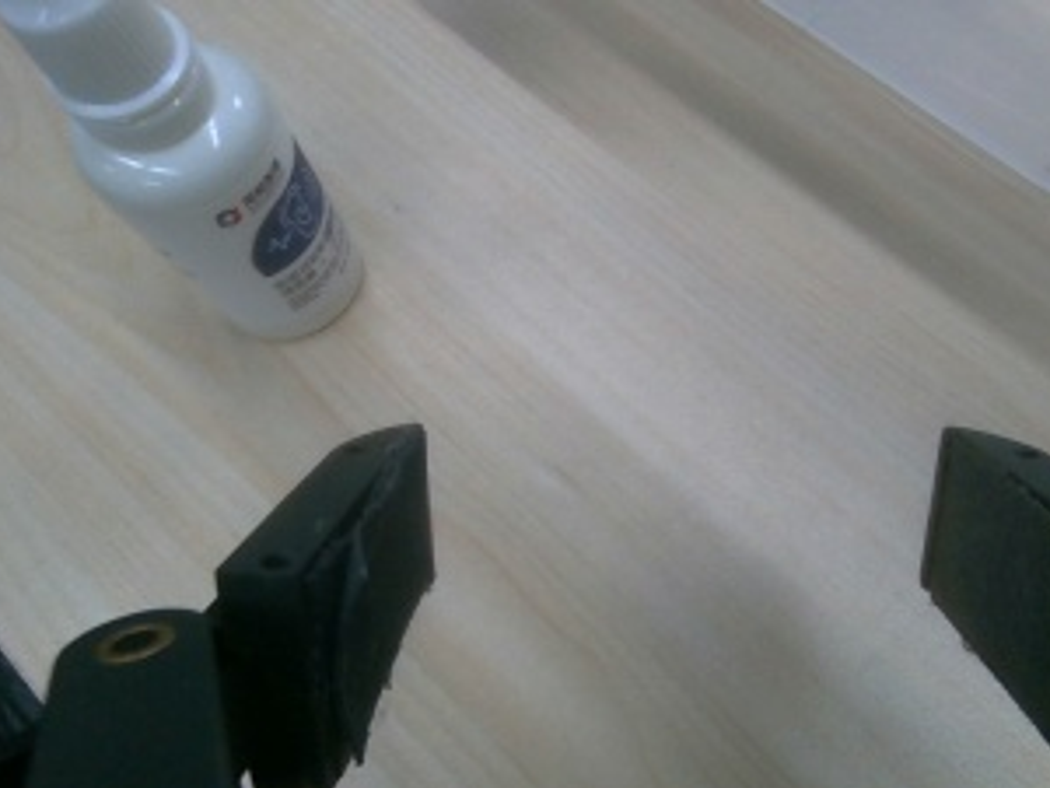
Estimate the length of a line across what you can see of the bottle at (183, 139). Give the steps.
Real size: about 2.9 cm
Edges: (114, 209), (250, 73)
Apparent size = sqrt((250 - 114)^2 + (209 - 73)^2) = 192 px
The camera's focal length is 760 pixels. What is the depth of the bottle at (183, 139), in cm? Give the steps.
Depth = focal length * real size / apparent size = 760 * 2.9 / 192 = 11.5 cm
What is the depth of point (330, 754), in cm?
6.8
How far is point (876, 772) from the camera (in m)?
0.130
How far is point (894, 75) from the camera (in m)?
0.176
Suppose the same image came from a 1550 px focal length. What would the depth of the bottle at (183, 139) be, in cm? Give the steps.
Depth = focal length * real size / apparent size = 1550 * 2.9 / 192 = 23.4 cm
